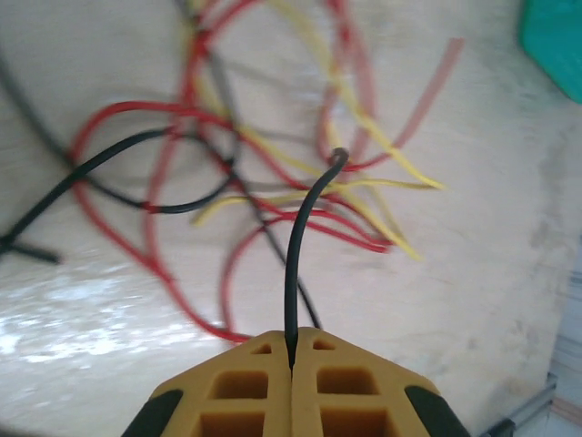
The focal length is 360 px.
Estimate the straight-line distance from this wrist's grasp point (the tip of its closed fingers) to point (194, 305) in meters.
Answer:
0.083

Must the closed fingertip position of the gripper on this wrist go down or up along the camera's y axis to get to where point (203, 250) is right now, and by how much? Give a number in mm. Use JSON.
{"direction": "up", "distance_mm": 19}

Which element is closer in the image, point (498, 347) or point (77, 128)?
point (77, 128)

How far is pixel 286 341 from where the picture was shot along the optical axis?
82 mm

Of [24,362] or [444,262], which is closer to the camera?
[24,362]

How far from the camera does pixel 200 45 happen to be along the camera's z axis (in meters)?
0.144

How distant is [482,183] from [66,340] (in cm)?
32.8

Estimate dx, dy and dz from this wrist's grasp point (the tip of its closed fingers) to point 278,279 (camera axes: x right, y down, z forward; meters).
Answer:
(-0.005, 0.000, 0.098)

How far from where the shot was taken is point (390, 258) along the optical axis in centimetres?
25.2

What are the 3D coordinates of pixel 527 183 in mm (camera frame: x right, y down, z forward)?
(263, -36, 384)

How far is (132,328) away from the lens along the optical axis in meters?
0.148

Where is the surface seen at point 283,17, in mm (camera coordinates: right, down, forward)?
(-2, -93, 166)

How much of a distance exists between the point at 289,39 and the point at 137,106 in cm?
8.1

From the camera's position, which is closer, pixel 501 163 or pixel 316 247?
pixel 316 247

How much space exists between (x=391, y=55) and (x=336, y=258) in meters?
0.129

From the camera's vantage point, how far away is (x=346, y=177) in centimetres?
21.0

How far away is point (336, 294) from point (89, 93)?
16.9 cm

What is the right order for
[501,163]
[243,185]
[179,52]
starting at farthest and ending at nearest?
[501,163], [243,185], [179,52]

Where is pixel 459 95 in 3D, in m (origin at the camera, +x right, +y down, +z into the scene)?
(0.133, -0.093, 0.271)

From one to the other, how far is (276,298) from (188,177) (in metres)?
0.082

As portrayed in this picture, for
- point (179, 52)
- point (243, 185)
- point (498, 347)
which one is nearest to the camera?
point (179, 52)

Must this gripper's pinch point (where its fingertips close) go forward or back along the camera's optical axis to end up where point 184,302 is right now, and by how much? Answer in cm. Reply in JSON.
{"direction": "forward", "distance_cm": 6.6}

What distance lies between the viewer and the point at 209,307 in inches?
6.64

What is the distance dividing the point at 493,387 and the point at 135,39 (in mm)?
511

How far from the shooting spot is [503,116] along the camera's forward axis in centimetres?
32.2

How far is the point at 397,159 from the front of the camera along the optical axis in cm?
23.7

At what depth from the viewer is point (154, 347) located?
0.155 metres
